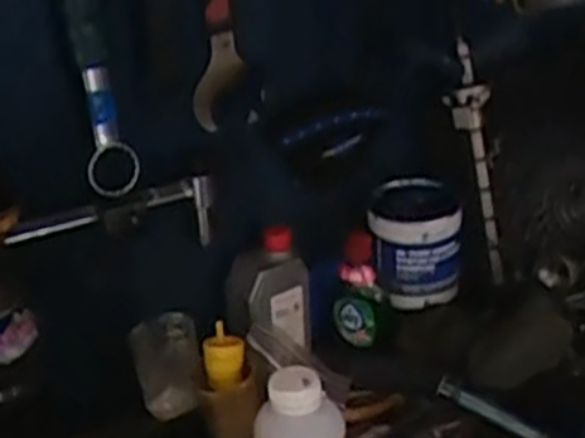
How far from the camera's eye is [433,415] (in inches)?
36.00

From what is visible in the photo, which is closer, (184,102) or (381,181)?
(184,102)

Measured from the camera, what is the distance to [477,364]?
0.942 metres

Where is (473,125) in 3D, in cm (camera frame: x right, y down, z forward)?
(19.9, -10.4, 103.5)

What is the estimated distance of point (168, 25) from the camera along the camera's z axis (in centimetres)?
88.0

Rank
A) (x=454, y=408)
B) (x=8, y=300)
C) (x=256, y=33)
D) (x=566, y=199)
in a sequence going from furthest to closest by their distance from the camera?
(x=566, y=199) > (x=256, y=33) > (x=454, y=408) > (x=8, y=300)

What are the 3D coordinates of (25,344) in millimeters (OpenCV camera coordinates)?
(-239, 113, 811)

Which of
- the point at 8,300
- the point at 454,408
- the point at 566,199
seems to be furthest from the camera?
the point at 566,199

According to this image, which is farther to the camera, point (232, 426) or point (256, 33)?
point (256, 33)

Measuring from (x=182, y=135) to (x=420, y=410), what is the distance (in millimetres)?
370

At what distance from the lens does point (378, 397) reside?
988mm

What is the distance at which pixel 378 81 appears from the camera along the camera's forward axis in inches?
40.52

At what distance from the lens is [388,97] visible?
103.7 centimetres

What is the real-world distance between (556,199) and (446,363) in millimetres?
239

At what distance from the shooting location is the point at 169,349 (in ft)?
3.261

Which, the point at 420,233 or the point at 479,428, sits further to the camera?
the point at 420,233

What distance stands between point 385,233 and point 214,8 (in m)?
0.304

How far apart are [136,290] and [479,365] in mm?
352

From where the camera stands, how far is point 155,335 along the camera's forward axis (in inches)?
38.77

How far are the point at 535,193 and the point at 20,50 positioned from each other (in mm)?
616

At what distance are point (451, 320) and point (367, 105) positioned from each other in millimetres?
259

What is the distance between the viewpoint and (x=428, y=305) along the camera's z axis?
1049 millimetres

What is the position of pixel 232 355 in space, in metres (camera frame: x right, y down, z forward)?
(-0.059, 0.135, 0.908)
